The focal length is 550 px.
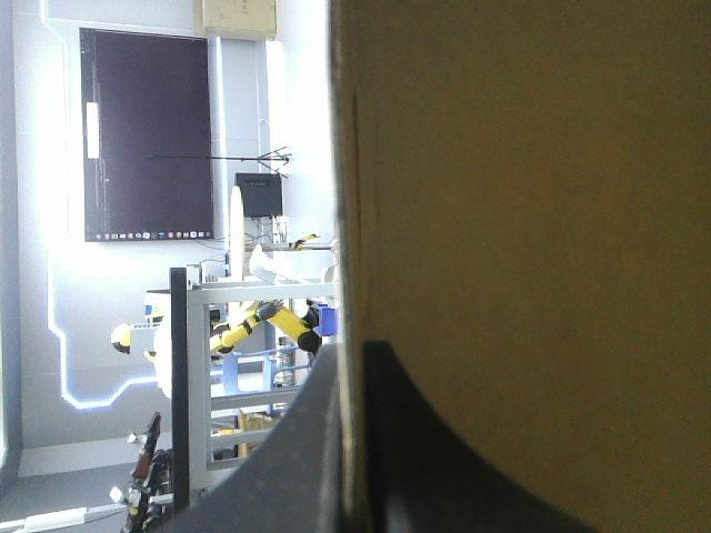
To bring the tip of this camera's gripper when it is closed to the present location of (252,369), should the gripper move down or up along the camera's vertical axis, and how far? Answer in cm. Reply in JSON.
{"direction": "down", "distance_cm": 119.6}

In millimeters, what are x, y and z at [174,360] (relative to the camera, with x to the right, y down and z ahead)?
(-535, 369, 1676)

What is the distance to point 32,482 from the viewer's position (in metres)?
4.954

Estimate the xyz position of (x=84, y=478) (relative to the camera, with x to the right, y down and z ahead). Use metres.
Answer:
(-2.410, 2.169, 5.027)

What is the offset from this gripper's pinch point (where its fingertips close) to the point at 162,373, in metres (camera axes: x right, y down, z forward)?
(-0.805, 0.544, 2.235)

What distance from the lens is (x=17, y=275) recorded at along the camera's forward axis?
5159 mm

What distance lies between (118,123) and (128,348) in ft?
9.969

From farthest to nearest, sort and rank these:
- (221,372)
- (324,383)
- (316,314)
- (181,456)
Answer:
(221,372)
(316,314)
(181,456)
(324,383)

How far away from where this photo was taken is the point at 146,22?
5438 mm

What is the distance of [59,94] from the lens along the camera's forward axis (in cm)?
522.9

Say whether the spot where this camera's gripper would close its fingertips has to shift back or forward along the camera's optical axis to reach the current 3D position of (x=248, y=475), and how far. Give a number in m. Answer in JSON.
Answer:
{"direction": "back", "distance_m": 0.049}

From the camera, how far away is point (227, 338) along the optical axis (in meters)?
3.414

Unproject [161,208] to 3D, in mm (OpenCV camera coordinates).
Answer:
(-1900, -309, 5525)

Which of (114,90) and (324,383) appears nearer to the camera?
(324,383)

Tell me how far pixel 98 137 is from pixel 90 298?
5.113 feet

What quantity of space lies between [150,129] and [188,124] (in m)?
0.363

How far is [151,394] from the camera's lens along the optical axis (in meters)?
5.559

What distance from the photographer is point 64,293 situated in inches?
208.24

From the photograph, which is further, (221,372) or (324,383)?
(221,372)

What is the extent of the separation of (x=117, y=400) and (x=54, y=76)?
3177mm

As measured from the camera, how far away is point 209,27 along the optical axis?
17.773 ft

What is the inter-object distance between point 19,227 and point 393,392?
5.938 metres

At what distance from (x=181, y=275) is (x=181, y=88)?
4.382 meters

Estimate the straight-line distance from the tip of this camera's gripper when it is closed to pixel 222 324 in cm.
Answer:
352.3

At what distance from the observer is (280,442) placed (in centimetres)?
7.9

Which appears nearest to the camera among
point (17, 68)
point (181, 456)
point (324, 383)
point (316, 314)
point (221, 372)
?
point (324, 383)

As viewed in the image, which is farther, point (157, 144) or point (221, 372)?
point (157, 144)
